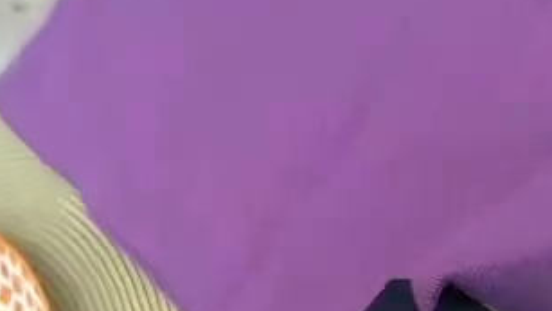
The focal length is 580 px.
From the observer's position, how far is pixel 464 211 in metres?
0.213

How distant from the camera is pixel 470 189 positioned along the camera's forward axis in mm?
215

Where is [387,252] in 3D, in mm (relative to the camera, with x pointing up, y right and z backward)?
(-38, 44, -225)

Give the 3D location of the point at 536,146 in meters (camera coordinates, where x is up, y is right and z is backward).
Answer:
(0.004, 0.096, -0.207)

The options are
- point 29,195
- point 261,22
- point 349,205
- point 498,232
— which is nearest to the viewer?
point 498,232

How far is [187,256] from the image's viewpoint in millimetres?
276

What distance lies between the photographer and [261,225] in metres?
0.259

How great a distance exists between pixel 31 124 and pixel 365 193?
22.2 cm

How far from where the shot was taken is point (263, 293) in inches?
9.79

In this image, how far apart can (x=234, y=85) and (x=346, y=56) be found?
5.9 cm

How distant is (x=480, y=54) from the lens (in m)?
0.228

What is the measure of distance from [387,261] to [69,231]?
18.4cm

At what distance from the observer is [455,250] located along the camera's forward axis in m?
0.209

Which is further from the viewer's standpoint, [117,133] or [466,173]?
[117,133]

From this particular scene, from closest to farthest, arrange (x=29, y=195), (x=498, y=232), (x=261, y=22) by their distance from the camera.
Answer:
(x=498, y=232), (x=261, y=22), (x=29, y=195)

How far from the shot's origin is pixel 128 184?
306 mm

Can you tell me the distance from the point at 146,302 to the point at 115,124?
9.7 cm

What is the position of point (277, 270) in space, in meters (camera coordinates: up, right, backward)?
(-0.049, 0.001, -0.248)

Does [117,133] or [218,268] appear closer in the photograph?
[218,268]

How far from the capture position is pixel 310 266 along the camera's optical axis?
24.1cm

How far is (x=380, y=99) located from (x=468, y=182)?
0.054 metres

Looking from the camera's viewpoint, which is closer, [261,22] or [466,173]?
[466,173]

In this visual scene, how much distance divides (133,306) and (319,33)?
15.7 cm
